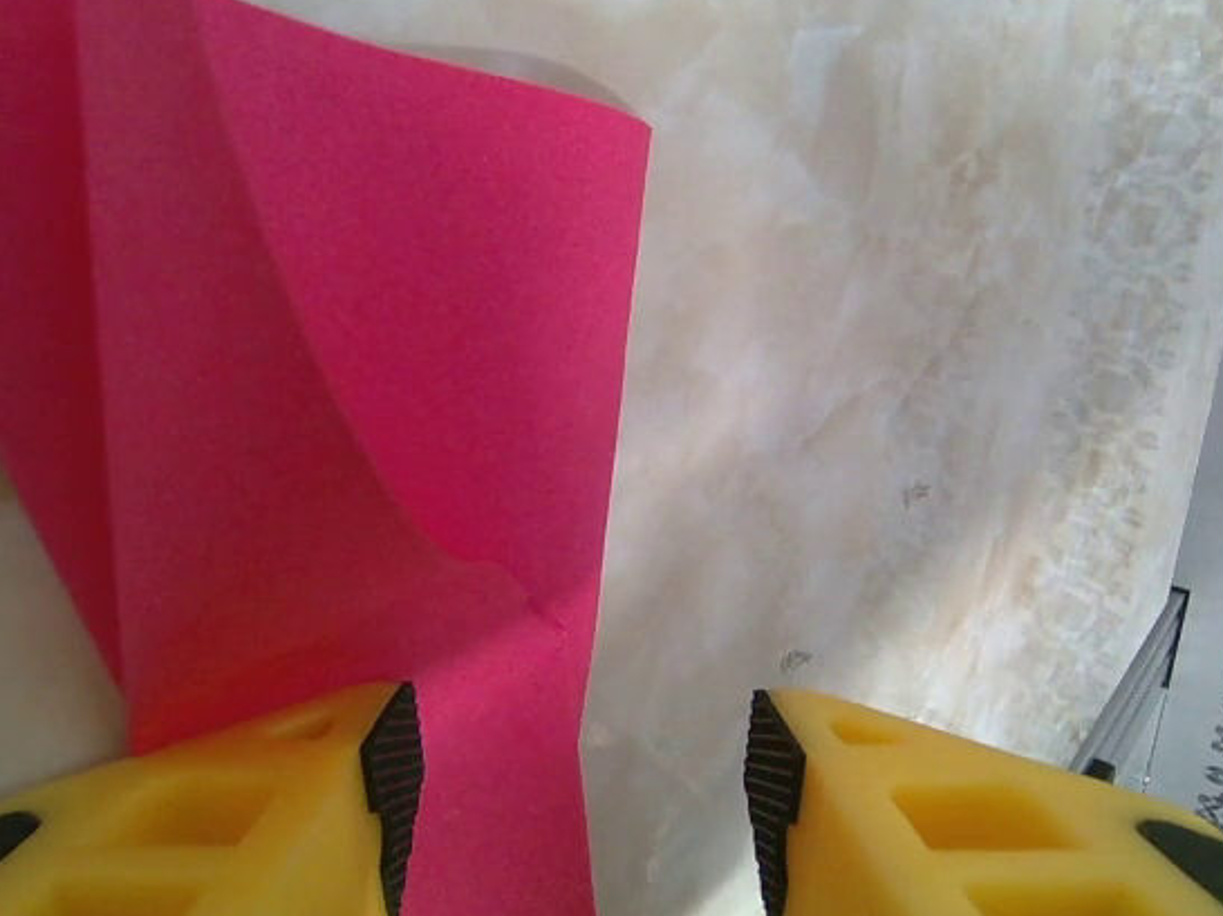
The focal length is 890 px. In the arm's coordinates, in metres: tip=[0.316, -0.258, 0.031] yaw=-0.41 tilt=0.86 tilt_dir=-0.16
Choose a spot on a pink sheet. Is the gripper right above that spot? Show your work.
Pink sheet: pixel (269, 285)
Going straight down, the gripper lands at: (493, 678)
Offset right in the picture ≈ -0.024 m
Offset up in the picture ≈ 0.048 m
Picture right, in the arm's axes = (cos(yaw), sin(yaw)) = (cos(-0.41), sin(-0.41)) = (0.917, -0.399)
Picture up, in the arm's axes = (-sin(yaw), cos(yaw)) = (0.399, 0.917)
Move = offset right × picture right + offset up × picture up = -0.024 × (0.917, -0.399) + 0.048 × (0.399, 0.917) = (-0.003, 0.054) m
Target = tip + move = (0.316, -0.258) + (-0.003, 0.054) = (0.313, -0.204) m
Length of the move = √((-0.003)² + 0.054²) = 0.054 m
Lined up (within 0.02 m)? 0.054 ≥ 0.02, so no
